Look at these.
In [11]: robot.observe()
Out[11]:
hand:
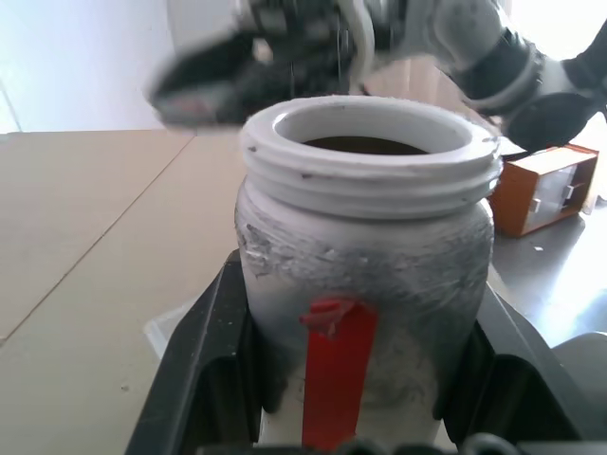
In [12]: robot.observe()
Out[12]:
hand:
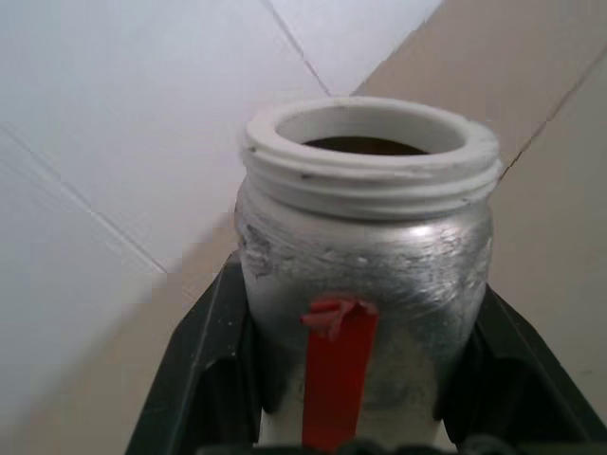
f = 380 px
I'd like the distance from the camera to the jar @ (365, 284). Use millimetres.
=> 55 mm
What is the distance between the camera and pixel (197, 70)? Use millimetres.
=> 545 mm
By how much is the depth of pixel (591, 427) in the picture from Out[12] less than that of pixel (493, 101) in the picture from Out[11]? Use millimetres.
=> 231 mm
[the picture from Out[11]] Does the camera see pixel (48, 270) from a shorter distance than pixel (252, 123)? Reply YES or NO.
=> NO
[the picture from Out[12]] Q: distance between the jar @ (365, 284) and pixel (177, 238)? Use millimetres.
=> 564 mm
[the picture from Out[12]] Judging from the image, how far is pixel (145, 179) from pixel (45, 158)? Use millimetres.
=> 124 mm
